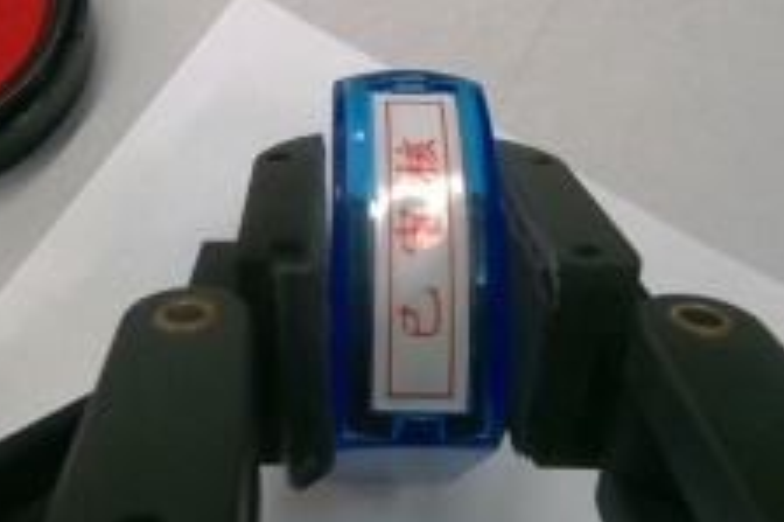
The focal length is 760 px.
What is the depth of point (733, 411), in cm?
6.3
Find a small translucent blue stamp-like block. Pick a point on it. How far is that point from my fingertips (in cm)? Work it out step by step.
Where the fingertips would meet: at (383, 244), depth: about 10.8 cm
Small translucent blue stamp-like block: at (418, 299), depth: about 9.4 cm
Ahead = object depth - fingertip depth = 9.4 - 10.8 = -1.4 cm
Right of the fingertips: about 0.4 cm
Down from the fingertips: about 0.7 cm
Total distance = sqrt(ahead^2 + right^2 + down^2) = sqrt((-1.4)^2 + 0.4^2 + 0.7^2) = 1.6 cm
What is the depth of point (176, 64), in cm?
14.9
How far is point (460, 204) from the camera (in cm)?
9.5
